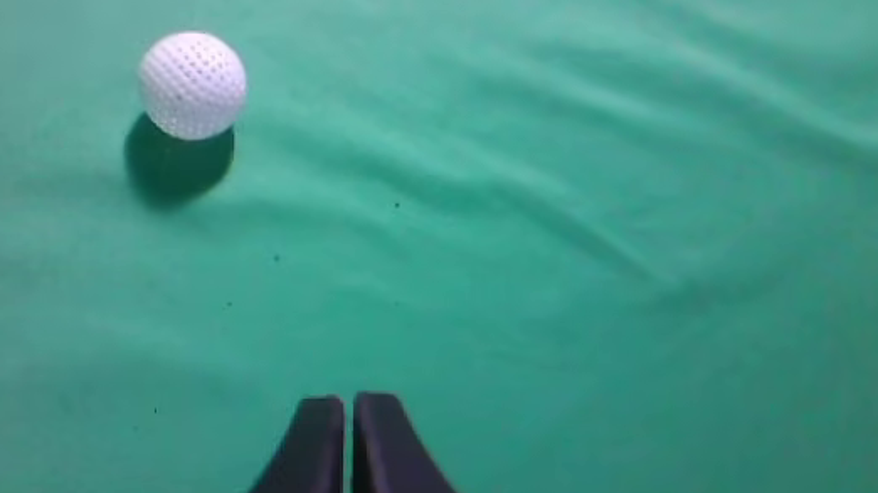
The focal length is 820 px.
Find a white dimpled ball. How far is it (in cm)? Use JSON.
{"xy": [192, 76], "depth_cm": 28.8}
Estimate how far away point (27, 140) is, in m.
0.314
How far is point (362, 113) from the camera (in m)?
0.336
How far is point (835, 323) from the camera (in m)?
0.325
